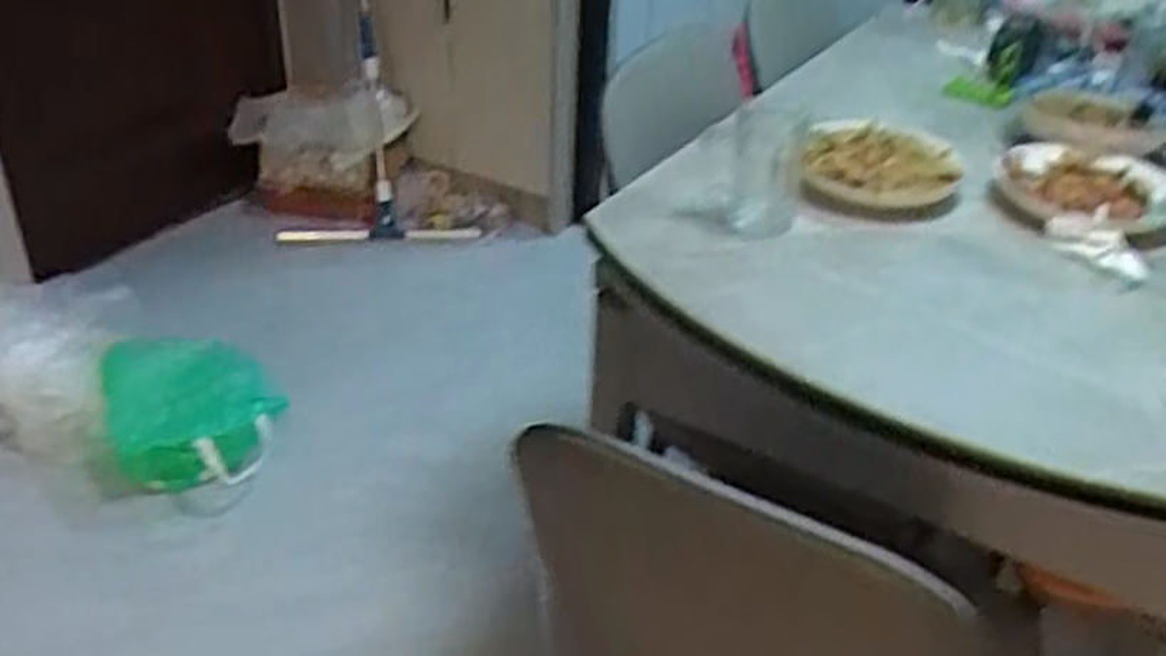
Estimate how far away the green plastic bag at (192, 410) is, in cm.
181.9
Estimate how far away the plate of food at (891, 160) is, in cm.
122.3
